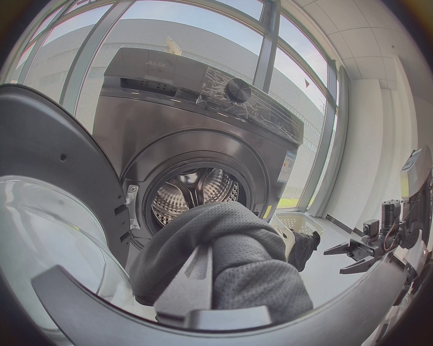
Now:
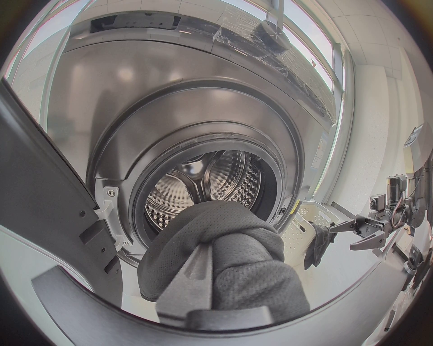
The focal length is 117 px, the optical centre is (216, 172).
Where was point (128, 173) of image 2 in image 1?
[146, 178]
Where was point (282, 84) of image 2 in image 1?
[243, 125]
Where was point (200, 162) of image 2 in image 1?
[195, 174]
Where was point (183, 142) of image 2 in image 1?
[179, 163]
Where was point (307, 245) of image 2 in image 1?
[289, 251]
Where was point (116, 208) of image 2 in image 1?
[135, 199]
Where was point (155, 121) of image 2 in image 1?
[164, 151]
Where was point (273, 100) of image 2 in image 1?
[236, 136]
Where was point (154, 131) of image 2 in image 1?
[163, 156]
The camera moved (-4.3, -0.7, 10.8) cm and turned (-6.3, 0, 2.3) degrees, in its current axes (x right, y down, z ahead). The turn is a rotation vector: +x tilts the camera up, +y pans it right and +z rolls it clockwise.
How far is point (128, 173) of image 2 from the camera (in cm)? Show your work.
Same point in image 1: (146, 178)
Lens distortion: too large to triangulate
Depth ≈ 12.7 cm
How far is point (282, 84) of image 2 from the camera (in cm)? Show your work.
Same point in image 1: (243, 125)
Lens distortion: too large to triangulate
Depth ≈ 13.8 cm
